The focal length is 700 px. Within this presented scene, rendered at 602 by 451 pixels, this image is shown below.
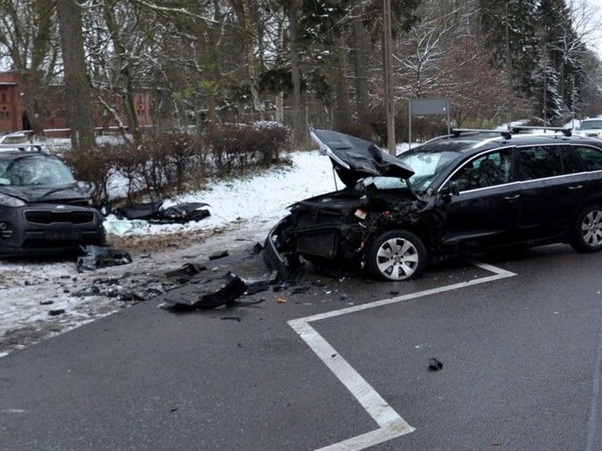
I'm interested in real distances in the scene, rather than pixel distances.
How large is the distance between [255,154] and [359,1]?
14099 millimetres

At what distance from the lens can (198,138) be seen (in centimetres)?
1659

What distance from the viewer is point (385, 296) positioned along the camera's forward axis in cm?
766

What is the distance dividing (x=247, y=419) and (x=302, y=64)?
90.2 feet

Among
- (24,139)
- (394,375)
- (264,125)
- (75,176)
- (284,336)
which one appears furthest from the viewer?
(24,139)

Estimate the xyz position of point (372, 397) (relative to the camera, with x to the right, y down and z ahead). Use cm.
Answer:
(48, 117, 477)

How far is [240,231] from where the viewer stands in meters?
13.0

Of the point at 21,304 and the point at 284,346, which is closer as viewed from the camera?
the point at 284,346

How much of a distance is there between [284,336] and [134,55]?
23437 mm

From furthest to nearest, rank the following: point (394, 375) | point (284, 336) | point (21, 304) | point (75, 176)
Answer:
point (75, 176), point (21, 304), point (284, 336), point (394, 375)

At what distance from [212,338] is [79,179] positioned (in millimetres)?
7918

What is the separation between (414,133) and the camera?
105 ft

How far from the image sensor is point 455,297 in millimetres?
7494

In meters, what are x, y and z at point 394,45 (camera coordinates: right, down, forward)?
(5.02, -9.63, 37.51)

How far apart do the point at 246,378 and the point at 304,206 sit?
145 inches

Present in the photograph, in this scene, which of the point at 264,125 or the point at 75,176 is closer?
the point at 75,176

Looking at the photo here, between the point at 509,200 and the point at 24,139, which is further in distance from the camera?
the point at 24,139

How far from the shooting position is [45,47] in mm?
19348

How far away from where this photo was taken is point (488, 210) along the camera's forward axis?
866 cm

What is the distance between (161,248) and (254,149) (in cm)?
750

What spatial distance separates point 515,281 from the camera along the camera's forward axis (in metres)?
8.13

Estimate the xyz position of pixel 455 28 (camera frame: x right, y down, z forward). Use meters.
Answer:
(10.25, -13.10, 46.56)

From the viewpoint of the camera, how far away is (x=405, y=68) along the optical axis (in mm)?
38791
